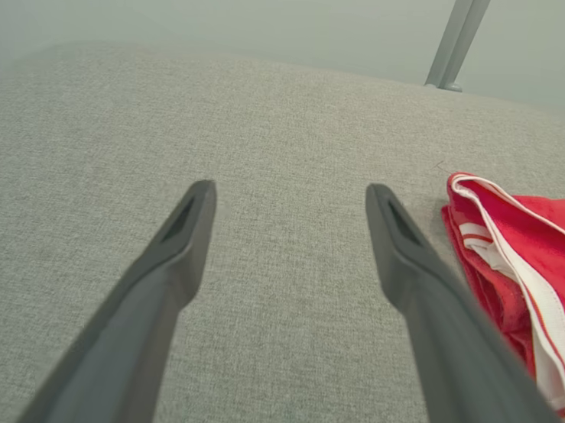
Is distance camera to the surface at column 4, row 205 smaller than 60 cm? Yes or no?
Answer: yes
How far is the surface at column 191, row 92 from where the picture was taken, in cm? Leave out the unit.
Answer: 34.5
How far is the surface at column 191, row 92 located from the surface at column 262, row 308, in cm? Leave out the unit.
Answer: 23.1
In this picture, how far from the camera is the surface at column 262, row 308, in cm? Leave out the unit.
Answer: 20.3
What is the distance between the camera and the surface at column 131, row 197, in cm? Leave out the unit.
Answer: 24.3
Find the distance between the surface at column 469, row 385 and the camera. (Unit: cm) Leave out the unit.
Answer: 6.0
